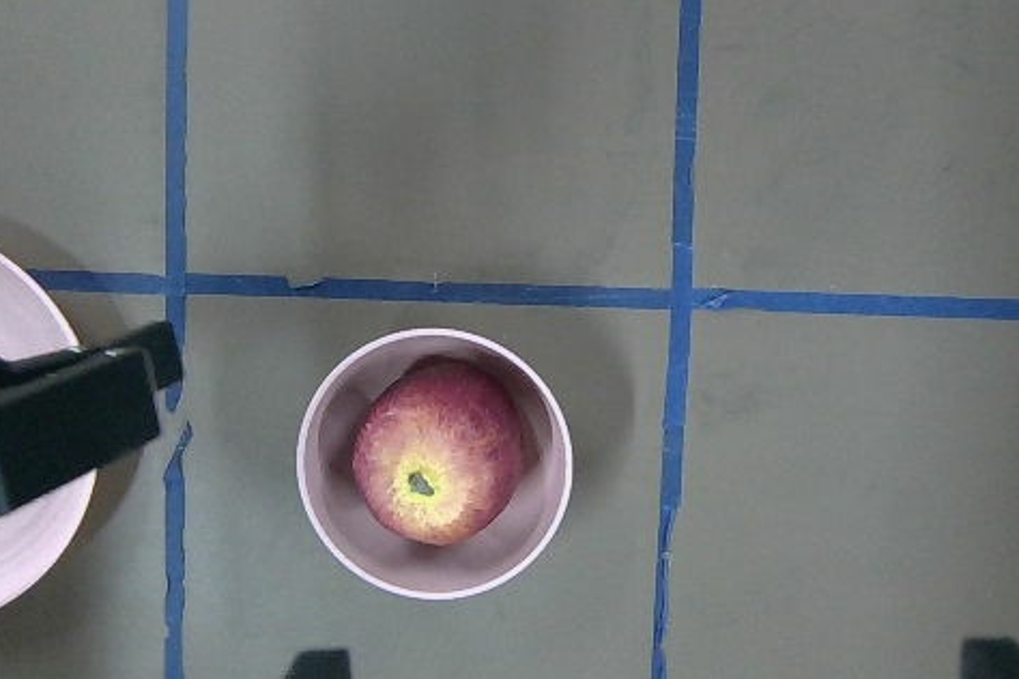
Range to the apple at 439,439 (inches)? Close to 16.5 inches.
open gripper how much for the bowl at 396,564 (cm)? About 11.9 centimetres, judging by the image.
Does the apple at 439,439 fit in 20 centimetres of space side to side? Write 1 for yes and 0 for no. 1
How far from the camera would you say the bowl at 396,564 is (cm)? Roughly 44.7 centimetres from the viewpoint.
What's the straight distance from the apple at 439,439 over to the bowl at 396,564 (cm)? Around 7.0 centimetres, point to point.
